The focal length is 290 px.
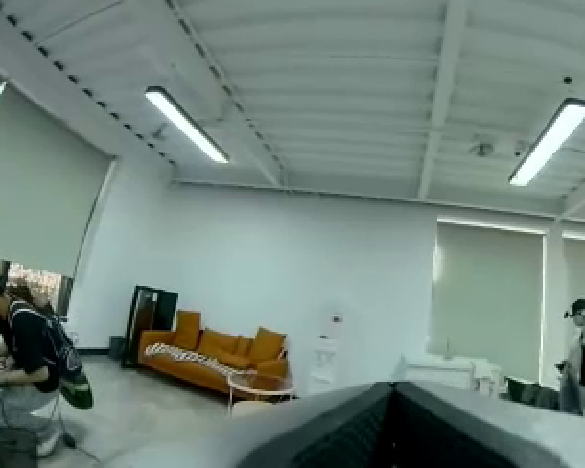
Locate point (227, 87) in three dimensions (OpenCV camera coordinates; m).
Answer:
(-0.604, -1.240, 2.395)

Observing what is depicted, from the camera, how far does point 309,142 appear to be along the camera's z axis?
2949 mm

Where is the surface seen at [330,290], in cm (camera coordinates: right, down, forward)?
(43.3, 66.8, 334.3)

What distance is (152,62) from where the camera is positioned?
7.398 feet

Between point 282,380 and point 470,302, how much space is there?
2222mm

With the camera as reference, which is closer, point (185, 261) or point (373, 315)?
point (373, 315)

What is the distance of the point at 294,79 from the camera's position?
2.117m

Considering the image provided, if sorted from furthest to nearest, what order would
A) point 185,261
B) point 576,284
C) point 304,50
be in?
1. point 185,261
2. point 576,284
3. point 304,50

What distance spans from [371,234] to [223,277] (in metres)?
1.963

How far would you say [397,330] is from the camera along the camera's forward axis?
2966 mm

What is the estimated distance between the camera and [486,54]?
4.321 ft

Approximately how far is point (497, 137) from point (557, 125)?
0.713m

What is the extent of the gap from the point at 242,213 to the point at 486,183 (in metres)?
3.114

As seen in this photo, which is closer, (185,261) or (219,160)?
(219,160)

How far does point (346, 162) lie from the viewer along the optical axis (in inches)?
124.15

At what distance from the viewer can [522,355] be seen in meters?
2.438

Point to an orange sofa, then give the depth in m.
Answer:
[213,357], 3.163 m

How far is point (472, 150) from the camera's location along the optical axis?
1.826 metres
